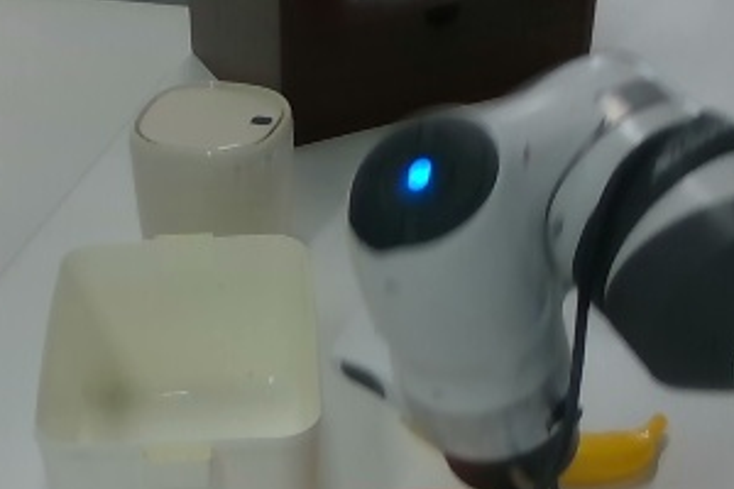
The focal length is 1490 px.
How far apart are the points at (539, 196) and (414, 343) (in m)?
0.086
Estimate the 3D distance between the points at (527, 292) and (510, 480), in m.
0.154
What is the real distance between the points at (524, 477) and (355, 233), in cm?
20.1
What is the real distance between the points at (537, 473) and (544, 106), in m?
0.211
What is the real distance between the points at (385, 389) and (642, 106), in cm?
20.1
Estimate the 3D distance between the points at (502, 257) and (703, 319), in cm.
8.6
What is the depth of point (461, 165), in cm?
63.4
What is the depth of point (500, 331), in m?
0.670
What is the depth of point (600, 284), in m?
0.659
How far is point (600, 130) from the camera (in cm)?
66.1
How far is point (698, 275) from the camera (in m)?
0.607
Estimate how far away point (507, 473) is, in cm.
77.9
